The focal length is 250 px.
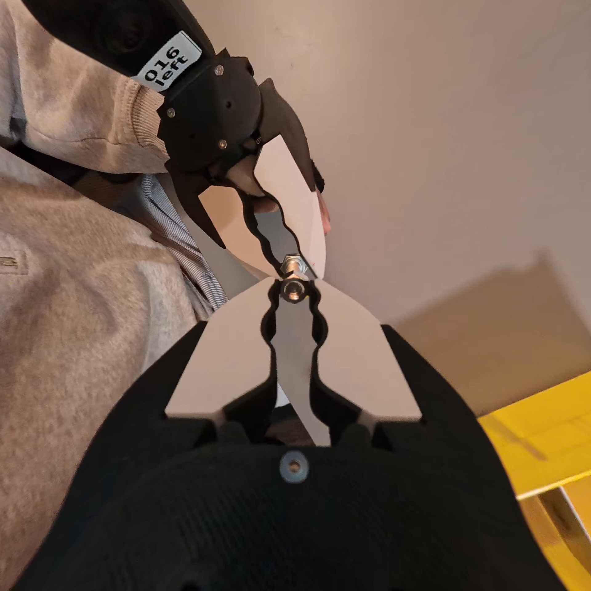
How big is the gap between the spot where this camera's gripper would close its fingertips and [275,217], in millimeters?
170

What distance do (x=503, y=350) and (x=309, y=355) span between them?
0.219m

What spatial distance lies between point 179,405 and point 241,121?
161 millimetres

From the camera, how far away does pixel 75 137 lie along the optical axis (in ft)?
0.785

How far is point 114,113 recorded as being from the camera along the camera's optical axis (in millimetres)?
226

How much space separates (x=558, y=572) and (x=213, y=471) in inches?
19.40

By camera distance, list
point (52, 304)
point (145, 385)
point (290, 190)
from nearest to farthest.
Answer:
point (145, 385) < point (290, 190) < point (52, 304)

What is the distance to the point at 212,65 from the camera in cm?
15.0

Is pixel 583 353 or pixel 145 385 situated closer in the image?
pixel 145 385

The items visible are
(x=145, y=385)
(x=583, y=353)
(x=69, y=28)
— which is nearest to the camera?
(x=145, y=385)

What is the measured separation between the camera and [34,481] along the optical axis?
6.11 inches

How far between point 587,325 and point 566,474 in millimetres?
166

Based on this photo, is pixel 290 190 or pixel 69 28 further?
pixel 290 190

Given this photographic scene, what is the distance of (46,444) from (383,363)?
8.96 inches

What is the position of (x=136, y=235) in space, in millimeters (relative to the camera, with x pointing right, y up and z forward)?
(-200, 76, 313)

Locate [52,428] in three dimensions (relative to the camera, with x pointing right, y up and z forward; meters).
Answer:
(-0.168, -0.093, 0.172)

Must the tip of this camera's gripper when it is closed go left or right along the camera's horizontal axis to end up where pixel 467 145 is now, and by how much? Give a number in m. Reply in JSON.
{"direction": "right", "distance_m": 0.179}

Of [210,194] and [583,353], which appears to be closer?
[210,194]

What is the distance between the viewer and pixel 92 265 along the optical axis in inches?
11.07

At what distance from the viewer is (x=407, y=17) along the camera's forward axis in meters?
0.249

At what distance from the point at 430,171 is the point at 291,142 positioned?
0.622ft

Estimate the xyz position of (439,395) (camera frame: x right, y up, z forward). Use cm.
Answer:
(4.1, -2.8, 7.0)

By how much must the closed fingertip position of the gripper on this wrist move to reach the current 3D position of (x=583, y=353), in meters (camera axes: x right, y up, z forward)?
(0.312, -0.070, 0.123)

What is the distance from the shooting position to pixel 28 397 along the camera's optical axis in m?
0.173

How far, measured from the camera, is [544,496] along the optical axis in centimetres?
26.8

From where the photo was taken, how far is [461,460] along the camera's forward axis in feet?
0.183

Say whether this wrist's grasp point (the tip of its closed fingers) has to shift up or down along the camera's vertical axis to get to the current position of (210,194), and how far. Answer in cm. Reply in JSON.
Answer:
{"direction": "up", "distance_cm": 6.1}
